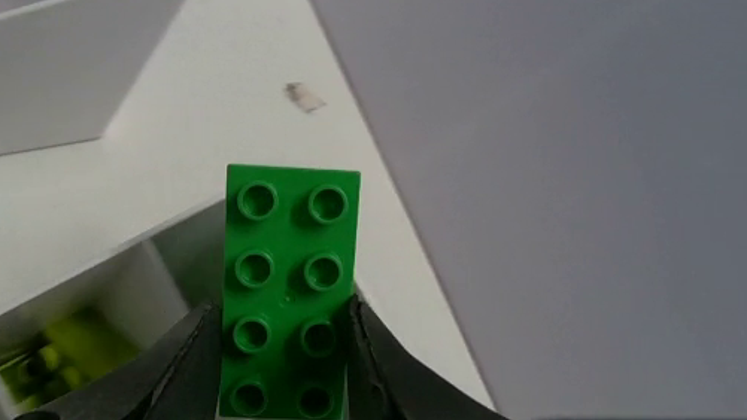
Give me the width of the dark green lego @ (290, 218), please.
1.2 inches
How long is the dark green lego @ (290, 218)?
2.3 inches
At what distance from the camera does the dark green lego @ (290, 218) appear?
5.4 inches
